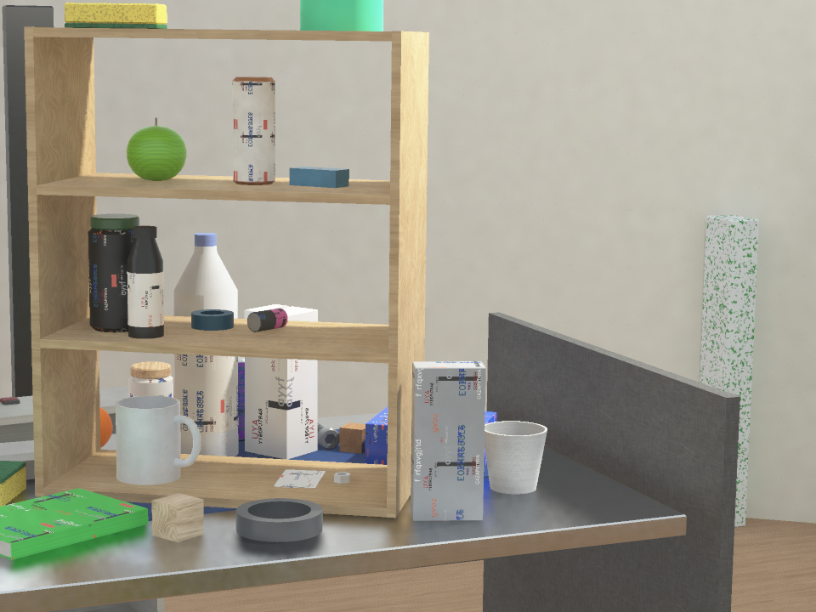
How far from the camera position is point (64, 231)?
2.158 m

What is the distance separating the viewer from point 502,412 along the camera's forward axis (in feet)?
8.746

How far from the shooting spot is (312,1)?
6.677ft

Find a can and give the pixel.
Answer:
[253, 130]

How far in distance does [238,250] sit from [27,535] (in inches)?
146.36

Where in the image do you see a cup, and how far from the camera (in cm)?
(513,455), 215.4 cm

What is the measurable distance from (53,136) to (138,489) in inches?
18.07

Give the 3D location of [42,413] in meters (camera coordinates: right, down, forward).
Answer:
(-0.461, 0.136, 2.110)

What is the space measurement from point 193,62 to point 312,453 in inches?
132.70

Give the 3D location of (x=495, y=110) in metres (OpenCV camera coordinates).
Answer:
(0.279, -0.618, 5.302)

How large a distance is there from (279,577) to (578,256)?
3.520 meters

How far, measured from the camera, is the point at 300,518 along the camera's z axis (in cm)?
196.5

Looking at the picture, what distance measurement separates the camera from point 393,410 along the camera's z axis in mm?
2029

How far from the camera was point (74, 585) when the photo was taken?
1794 mm

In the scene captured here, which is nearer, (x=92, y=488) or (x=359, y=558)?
(x=359, y=558)

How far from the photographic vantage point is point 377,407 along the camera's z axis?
5.548 meters

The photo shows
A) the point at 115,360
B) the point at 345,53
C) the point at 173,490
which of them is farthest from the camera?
the point at 115,360

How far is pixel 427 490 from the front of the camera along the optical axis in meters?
2.037

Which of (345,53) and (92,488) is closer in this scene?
(92,488)
